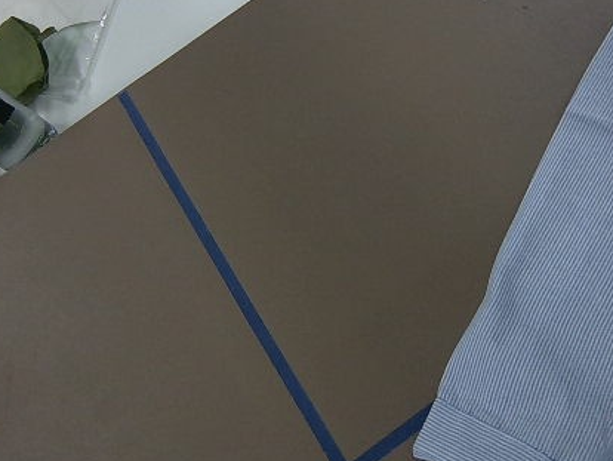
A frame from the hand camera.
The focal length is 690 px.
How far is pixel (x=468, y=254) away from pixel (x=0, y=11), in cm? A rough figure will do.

Approx. 70cm

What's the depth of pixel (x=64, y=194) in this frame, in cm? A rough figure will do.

Approx. 64cm

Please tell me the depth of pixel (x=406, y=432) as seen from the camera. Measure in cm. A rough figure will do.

Approx. 48cm

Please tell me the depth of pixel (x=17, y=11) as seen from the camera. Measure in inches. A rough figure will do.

Approx. 35in

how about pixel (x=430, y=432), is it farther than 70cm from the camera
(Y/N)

N

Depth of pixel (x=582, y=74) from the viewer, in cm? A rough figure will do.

Approx. 53cm

